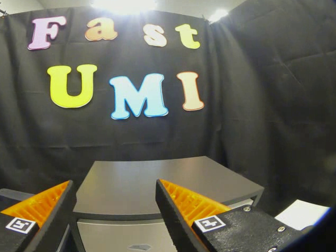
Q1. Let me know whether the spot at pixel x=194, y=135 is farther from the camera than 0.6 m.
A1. yes

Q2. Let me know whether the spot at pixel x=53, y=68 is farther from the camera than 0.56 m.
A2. yes

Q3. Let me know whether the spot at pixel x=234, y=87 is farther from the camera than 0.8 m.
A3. yes

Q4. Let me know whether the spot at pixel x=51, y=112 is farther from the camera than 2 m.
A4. no

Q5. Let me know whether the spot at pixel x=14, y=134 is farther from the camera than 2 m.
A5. no

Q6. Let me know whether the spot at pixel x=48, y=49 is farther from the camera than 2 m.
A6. no

